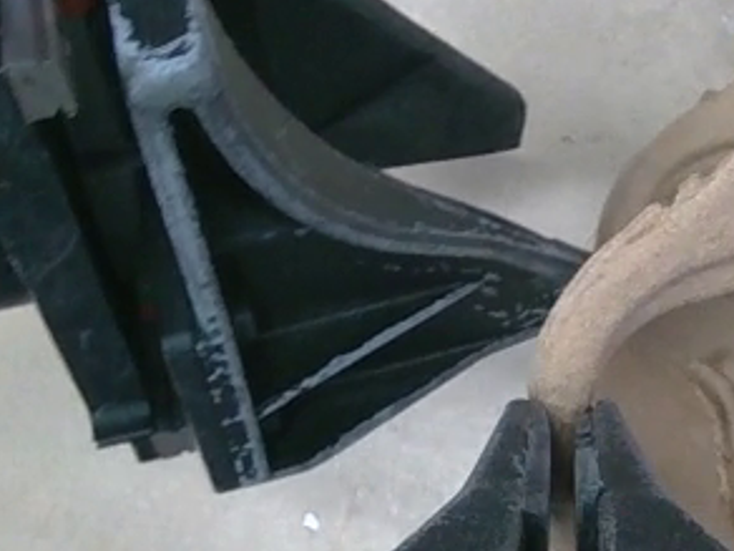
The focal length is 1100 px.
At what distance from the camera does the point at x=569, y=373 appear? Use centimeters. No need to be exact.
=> 14 cm
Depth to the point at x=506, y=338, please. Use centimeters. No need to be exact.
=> 22 cm
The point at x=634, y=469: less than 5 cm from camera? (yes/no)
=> no
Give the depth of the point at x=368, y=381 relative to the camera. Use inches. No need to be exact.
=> 8 in
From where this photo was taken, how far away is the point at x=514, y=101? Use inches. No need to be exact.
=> 10 in
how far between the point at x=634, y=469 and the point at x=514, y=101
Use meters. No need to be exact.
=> 0.15 m
